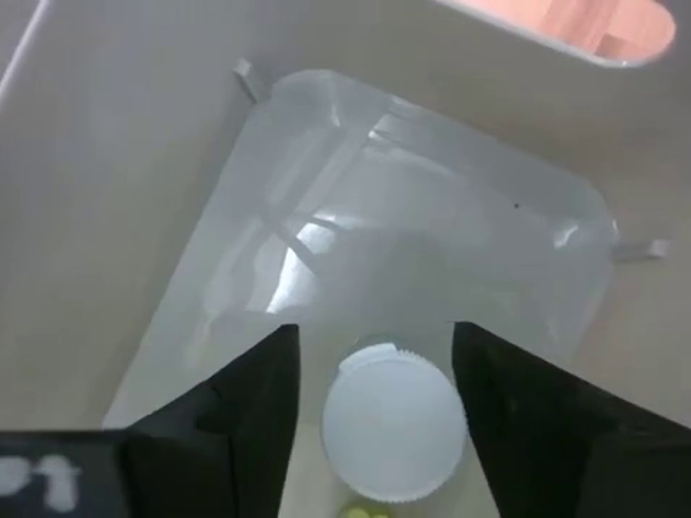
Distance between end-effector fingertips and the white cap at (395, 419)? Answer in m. Around 0.030 meters to the white cap at (395, 419).
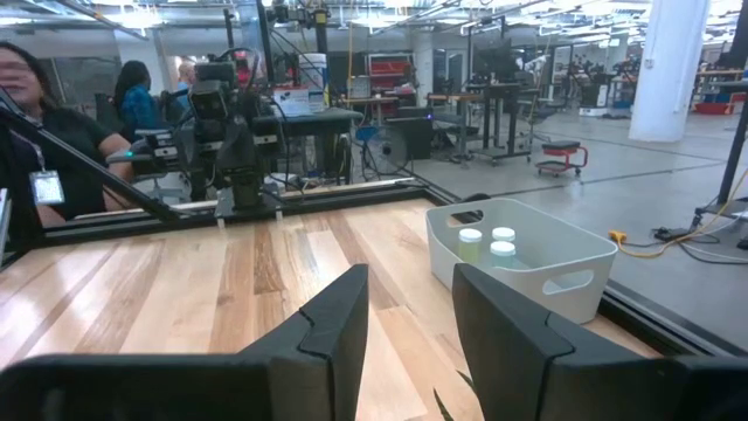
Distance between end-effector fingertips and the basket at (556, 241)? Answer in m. Around 0.409 meters to the basket at (556, 241).
